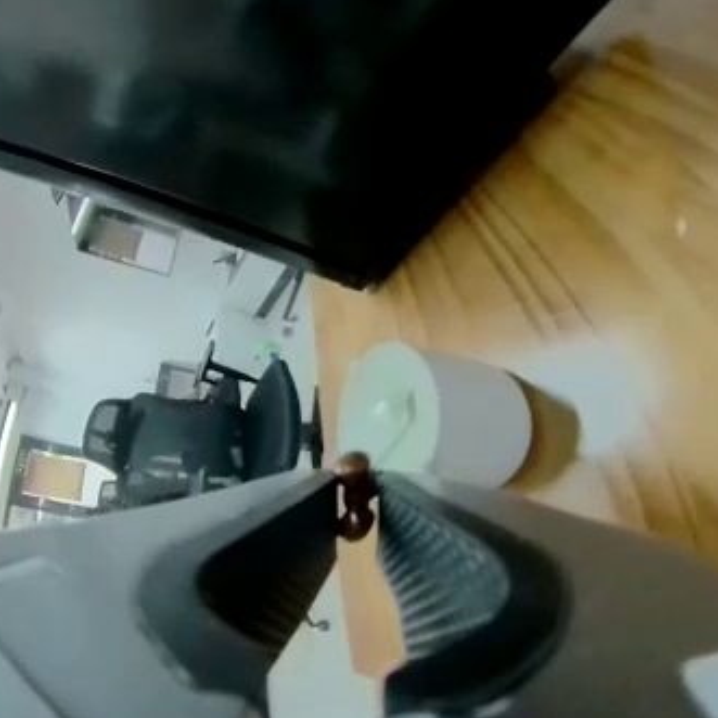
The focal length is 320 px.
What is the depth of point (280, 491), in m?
0.090
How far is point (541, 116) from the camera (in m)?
0.225
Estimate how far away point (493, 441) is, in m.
0.156
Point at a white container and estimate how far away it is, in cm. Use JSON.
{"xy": [443, 415], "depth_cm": 13.9}
